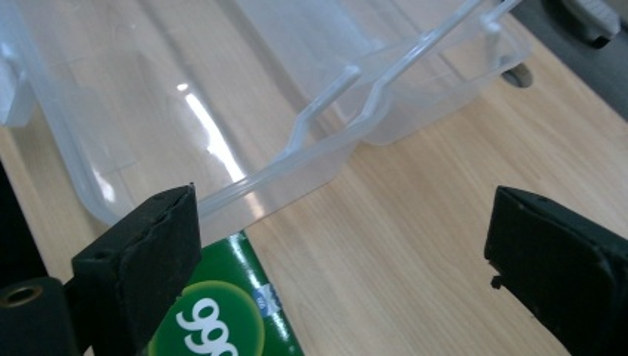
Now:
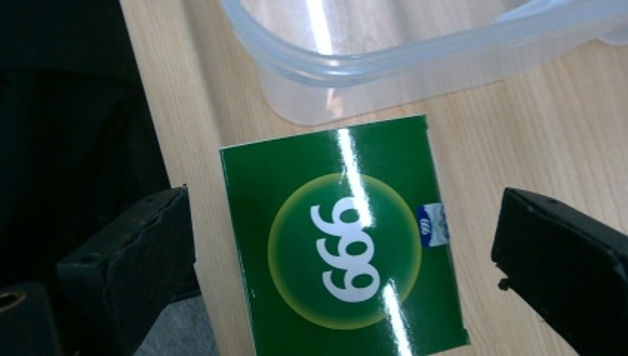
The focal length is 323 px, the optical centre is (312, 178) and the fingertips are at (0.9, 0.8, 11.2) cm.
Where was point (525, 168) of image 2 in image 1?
[363, 237]
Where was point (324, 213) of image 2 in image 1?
[186, 316]
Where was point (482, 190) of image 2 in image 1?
[338, 263]
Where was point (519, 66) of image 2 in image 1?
[334, 169]
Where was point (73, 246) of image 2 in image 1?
out of view
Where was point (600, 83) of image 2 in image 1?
[392, 167]
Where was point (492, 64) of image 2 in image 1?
[313, 173]
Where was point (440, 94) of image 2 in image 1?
[287, 204]
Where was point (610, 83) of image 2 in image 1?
[398, 166]
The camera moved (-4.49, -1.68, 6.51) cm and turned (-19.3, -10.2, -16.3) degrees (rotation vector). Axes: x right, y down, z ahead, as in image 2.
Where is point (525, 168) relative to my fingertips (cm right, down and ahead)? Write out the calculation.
Same point in image 1: (363, 237)
Lens distortion: small
Without the rotation = (363, 237) rotated by (19.3, 10.2, 16.3) degrees = (419, 149)
Disparity in x = 419 - 525 = -106 px
Pixels from centre = 419 - 312 = 107 px
Depth = (focal length * move right - pixels from centre * move ahead) / disparity = (323 * (-4.49) - 107 * 6.51) / (-106) = (-1450.27 - 696.57) / (-106) = -2146.84 / (-106) = 20.3 cm
Right of the camera = (x - centre x) * depth / focal length = (525 - 312) * 20.3 / 323 = 13.4 cm
Down from the camera = (y - centre y) * depth / focal length = (168 - 178) * 20.3 / 323 = -0.6 cm
From the fingertips = (right, down, depth) - fingertips = (13.4, -0.6, 20.3) - (0.9, 0.8, 11.2) = (12.5, -1.4, 9.1) cm
Would closing now pinch that exact spot? no
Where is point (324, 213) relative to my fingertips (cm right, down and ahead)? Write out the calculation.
Same point in image 1: (186, 316)
Lens distortion: small
Without the rotation = (186, 316) rotated by (19.3, 10.2, 16.3) degrees = (239, 169)
Disparity in x = 239 - 324 = -85 px
Pixels from centre = 239 - 312 = -73 px
Depth = (focal length * move right - pixels from centre * move ahead) / disparity = (323 * (-4.49) - (-73) * 6.51) / (-85) = (-1450.27 - (-475.23)) / (-85) = -975.04 / (-85) = 11.5 cm
Right of the camera = (x - centre x) * depth / focal length = (324 - 312) * 11.5 / 323 = 0.4 cm
Down from the camera = (y - centre y) * depth / focal length = (213 - 178) * 11.5 / 323 = 1.2 cm
From the fingertips = (right, down, depth) - fingertips = (0.4, 1.2, 11.5) - (0.9, 0.8, 11.2) = (-0.5, 0.4, 0.3) cm
Would closing now pinch that exact spot? yes
